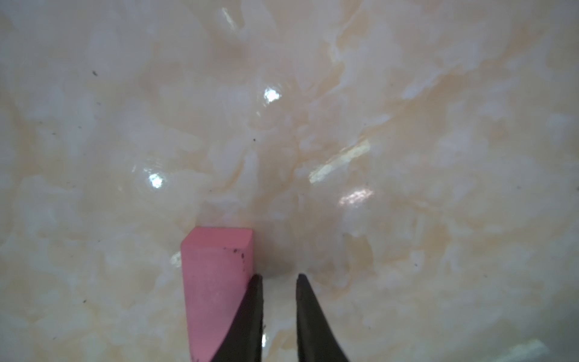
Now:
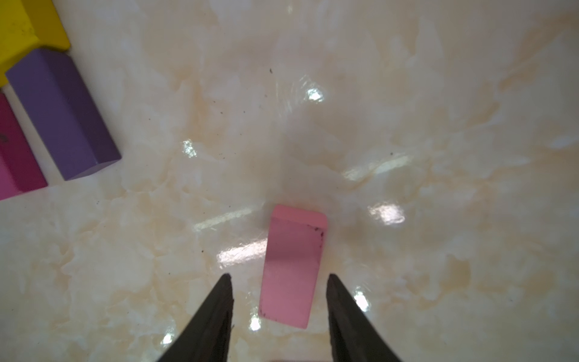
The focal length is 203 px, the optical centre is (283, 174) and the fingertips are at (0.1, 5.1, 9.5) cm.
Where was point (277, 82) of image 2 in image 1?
[107, 84]
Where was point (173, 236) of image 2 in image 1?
[44, 292]
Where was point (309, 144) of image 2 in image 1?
[164, 148]
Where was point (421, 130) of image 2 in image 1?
[276, 107]
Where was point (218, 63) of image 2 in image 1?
[29, 75]
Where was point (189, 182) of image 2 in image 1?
[42, 224]
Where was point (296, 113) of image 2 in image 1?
[139, 117]
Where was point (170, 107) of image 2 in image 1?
out of view
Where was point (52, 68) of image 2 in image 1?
out of view
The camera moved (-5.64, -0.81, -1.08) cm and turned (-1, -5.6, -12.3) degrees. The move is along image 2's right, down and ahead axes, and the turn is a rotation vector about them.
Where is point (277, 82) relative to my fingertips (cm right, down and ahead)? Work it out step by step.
Same point in image 1: (107, 84)
Lens distortion: small
Without the rotation = (107, 84) rotated by (1, 5.6, 12.3) degrees = (159, 55)
Parallax in x = 159 − 277 = -118 px
Pixels from centre = 159 − 283 = -124 px
Depth = (focal length × move right − pixels from centre × move ahead) ÷ parallax = (203 × (-5.64) − (-124) × (-1.08)) ÷ (-118) = (-1144.92 − 133.92) ÷ (-118) = -1278.84 ÷ (-118) = 10.8 cm
Right of the camera ≈ -0.3 cm
Down from the camera ≈ -4.6 cm
Offset = (right, down, depth) − fingertips = (-0.3, -4.6, 10.8) − (0.1, 5.1, 9.5) = (-0.4, -9.7, 1.3) cm
Would the fingertips close on that exact spot? no
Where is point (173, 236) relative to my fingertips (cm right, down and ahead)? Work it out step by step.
Same point in image 1: (44, 292)
Lens distortion: small
Without the rotation = (44, 292) rotated by (1, 5.6, 12.3) degrees = (72, 230)
Parallax in x = 72 − 173 = -101 px
Pixels from centre = 72 − 283 = -211 px
Depth = (focal length × move right − pixels from centre × move ahead) ÷ parallax = (203 × (-5.64) − (-211) × (-1.08)) ÷ (-101) = (-1144.92 − 227.88) ÷ (-101) = -1372.8 ÷ (-101) = 13.6 cm
Right of the camera ≈ -7.4 cm
Down from the camera ≈ 3.9 cm
Offset = (right, down, depth) − fingertips = (-7.4, 3.9, 13.6) − (0.1, 5.1, 9.5) = (-7.5, -1.2, 4.1) cm
Would the fingertips close on that exact spot? no
